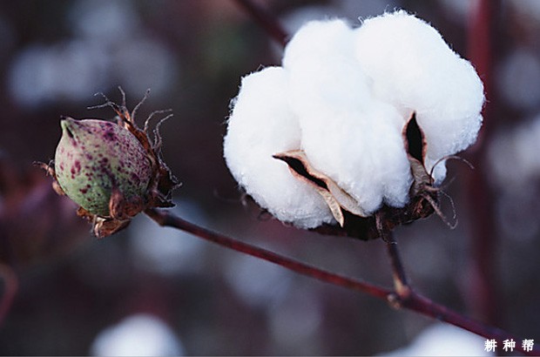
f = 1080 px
[INFO] the white cotton fiber seen at (351,114) depth (from camera) (meters): 0.292
[INFO] estimated depth of the thin twig seen at (266,254) (meters): 0.321
[INFO] the spot at pixel (442,138) depth from viewpoint (meters): 0.302
[INFO] estimated depth of the spot at pixel (405,30) (meters): 0.301
[INFO] distance camera to the spot at pixel (266,158) (meters): 0.304
